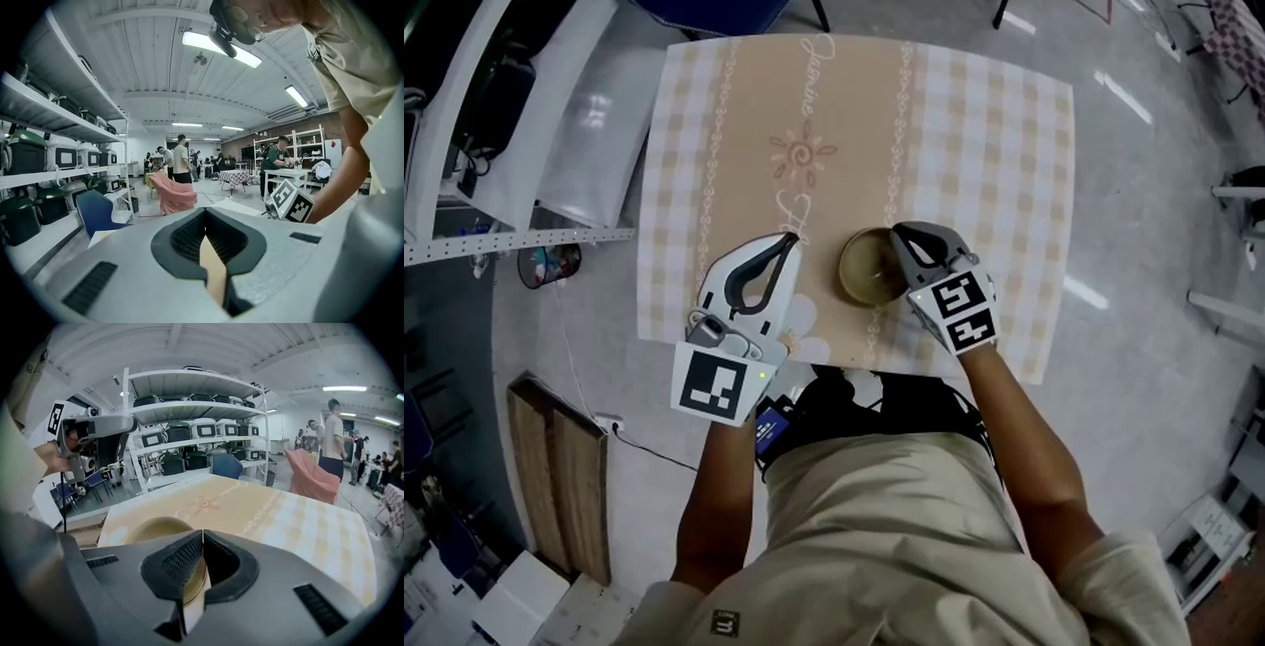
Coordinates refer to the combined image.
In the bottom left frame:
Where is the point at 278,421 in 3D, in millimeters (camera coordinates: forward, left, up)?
(3551, -3752, 3122)

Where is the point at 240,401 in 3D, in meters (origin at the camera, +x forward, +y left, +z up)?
(1.186, -0.585, 1.316)

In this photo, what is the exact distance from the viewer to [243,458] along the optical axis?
153.7 centimetres

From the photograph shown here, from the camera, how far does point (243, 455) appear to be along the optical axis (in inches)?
59.69

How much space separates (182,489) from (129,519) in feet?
0.859

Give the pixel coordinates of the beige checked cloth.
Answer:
(285,518)

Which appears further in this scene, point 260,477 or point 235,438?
point 260,477

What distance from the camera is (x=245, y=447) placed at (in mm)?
1583

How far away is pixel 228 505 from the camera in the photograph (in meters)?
0.293

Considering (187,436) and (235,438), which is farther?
(235,438)

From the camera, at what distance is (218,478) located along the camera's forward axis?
530mm

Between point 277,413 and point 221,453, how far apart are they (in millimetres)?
5026

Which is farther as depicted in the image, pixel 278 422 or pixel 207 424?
pixel 278 422

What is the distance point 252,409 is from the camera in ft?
3.677

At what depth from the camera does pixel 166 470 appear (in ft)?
3.717

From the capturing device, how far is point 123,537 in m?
0.196

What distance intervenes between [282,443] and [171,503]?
5.690 meters

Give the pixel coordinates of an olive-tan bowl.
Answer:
(155, 530)

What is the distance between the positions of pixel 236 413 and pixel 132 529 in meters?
1.821

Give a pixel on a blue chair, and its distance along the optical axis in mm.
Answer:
[226,465], 1166 mm
